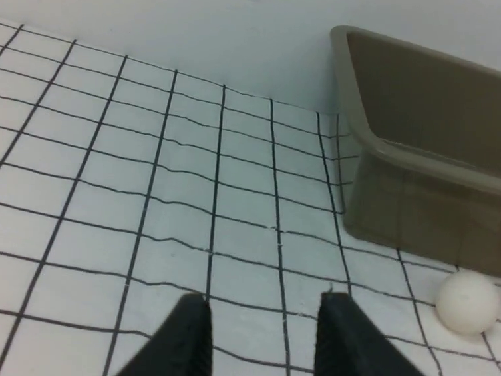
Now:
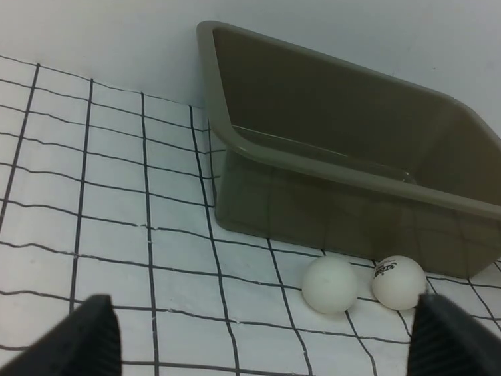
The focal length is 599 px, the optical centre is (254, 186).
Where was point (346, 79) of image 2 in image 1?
[484, 87]
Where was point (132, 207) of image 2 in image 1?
[263, 209]
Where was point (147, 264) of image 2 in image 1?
[277, 266]
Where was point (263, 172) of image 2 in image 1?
[399, 179]
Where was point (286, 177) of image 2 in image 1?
[423, 185]
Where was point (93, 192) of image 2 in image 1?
[226, 192]
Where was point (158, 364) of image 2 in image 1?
[289, 367]
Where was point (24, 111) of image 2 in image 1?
[163, 113]
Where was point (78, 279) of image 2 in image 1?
[213, 276]
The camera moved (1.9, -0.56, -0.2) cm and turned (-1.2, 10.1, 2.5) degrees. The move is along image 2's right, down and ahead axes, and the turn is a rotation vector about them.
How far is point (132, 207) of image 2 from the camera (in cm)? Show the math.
In image 1: (263, 209)
Lens distortion: small
Without the rotation = (263, 209) rotated by (1.2, -10.1, -2.5) degrees = (157, 199)
Parallax in x = 157 − 132 = 25 px
Pixels from centre = 157 − 254 = -97 px
Depth = (focal length × move right − pixels from centre × move ahead) / parallax = (599 × 1.9 − (-97) × (-0.2)) / 25 = (1138.1 − 19.4) / 25 = 1118.7 / 25 = 44.7 cm
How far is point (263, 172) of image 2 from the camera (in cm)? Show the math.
In image 1: (399, 179)
Lens distortion: small
Without the rotation = (399, 179) rotated by (1.2, -10.1, -2.5) degrees = (290, 163)
Parallax in x = 290 − 263 = 27 px
Pixels from centre = 290 − 254 = 36 px
Depth = (focal length × move right − pixels from centre × move ahead) / parallax = (599 × 1.9 − 36 × (-0.2)) / 27 = (1138.1 − (-7.2)) / 27 = 1145.3 / 27 = 42.4 cm
